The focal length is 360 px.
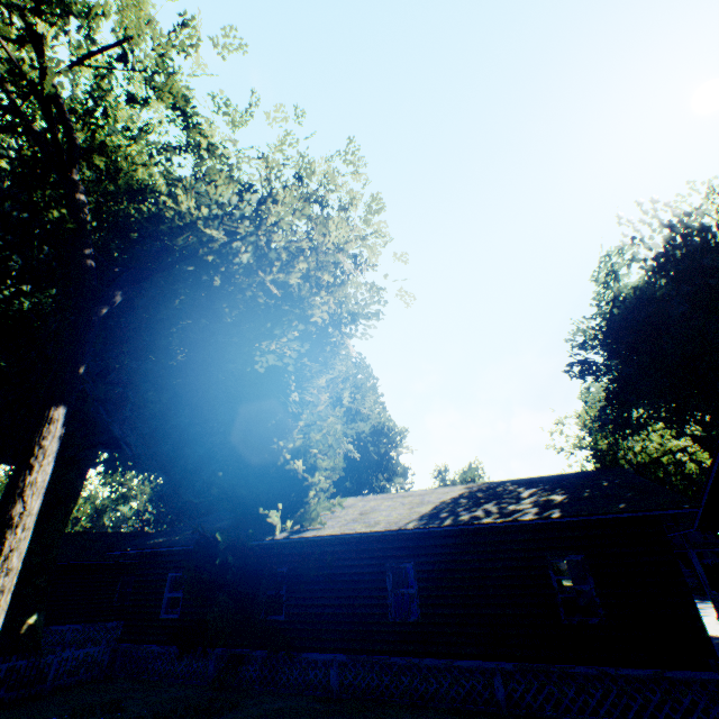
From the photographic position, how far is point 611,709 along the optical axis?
877 centimetres

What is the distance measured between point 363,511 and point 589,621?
314 inches

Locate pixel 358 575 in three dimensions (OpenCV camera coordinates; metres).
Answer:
(-0.02, 7.46, 12.41)

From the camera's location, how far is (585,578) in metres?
17.5

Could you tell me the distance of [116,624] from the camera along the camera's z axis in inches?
903

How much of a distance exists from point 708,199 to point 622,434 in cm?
1984

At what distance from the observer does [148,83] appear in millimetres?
11273

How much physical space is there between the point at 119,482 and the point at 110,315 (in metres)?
43.4

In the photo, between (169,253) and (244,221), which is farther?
(244,221)

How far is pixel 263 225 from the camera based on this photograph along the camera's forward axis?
1101 cm

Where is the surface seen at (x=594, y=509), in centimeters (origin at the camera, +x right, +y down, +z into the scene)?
(643, 410, 982)

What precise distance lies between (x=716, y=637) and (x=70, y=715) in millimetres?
26959

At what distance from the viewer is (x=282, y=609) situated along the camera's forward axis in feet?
44.4

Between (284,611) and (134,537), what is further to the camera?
(134,537)

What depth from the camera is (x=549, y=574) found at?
33.9 ft

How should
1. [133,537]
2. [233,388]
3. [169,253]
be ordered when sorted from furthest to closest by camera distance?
1. [133,537]
2. [233,388]
3. [169,253]

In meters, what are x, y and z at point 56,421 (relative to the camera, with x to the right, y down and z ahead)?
(-6.16, 1.27, 7.32)

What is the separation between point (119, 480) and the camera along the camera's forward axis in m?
47.7

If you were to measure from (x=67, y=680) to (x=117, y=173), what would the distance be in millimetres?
18944

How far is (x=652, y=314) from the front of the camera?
24453 mm

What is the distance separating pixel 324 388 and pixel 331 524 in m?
7.21

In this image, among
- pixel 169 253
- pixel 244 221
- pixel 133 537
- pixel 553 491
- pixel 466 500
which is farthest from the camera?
pixel 133 537

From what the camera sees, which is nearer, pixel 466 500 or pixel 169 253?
pixel 169 253
